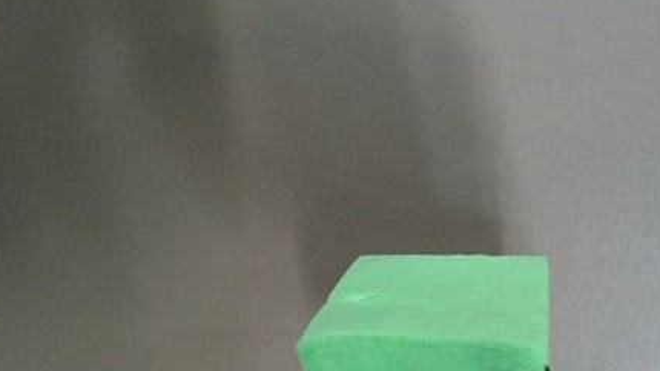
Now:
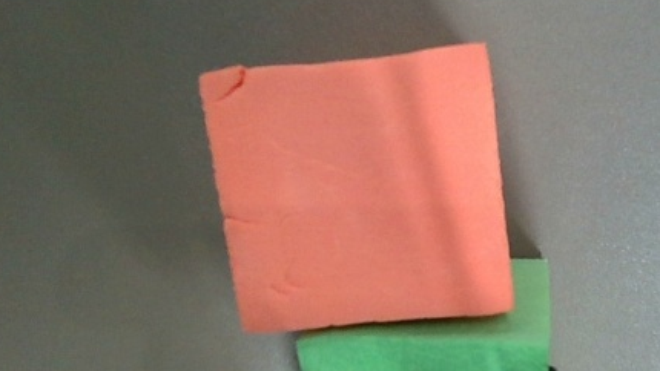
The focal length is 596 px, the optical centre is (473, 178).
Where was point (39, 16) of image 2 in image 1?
out of view
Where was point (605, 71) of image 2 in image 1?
out of view
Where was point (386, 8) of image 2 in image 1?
out of view
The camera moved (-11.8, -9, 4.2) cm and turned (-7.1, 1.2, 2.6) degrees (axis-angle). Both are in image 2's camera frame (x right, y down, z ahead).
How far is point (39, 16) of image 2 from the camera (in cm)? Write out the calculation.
Match in image 1: out of view, so can't triangulate
Depth by eye ≈ 18.6 cm
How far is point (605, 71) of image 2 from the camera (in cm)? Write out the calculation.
Match in image 1: out of view, so can't triangulate
Depth by eye ≈ 18.0 cm
